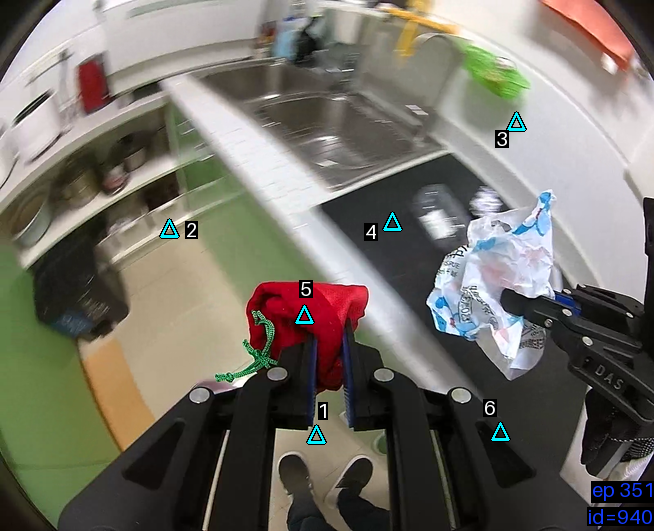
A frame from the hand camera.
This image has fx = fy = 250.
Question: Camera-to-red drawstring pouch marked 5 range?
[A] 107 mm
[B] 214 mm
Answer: [A]

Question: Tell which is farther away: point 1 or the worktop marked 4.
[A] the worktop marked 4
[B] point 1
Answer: [B]

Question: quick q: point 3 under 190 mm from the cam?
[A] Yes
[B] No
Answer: [B]

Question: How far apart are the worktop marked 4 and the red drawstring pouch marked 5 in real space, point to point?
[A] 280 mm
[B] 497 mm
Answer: [A]

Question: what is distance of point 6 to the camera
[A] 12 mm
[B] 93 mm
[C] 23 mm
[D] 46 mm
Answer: [D]

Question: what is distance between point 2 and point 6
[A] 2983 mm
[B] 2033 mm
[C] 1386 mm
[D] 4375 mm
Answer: [C]

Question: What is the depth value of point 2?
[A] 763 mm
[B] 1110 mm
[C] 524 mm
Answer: [B]

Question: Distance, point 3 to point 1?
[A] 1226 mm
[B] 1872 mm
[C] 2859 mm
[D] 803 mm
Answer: [A]

